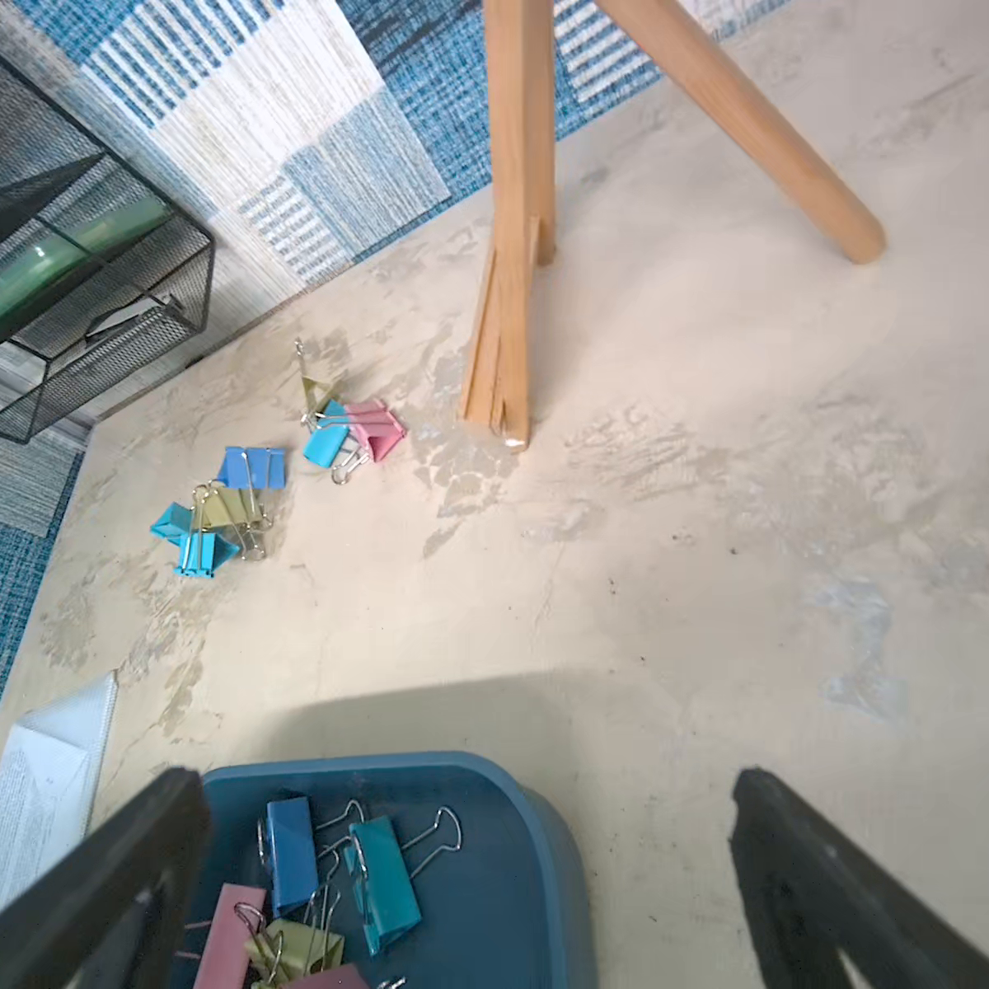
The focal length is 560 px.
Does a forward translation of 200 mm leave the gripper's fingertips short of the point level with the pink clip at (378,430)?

yep

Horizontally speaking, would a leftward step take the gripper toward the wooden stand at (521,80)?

nope

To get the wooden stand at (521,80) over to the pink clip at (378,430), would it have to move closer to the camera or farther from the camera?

farther

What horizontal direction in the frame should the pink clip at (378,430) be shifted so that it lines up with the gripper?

right

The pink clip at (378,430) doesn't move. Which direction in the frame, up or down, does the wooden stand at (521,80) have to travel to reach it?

down

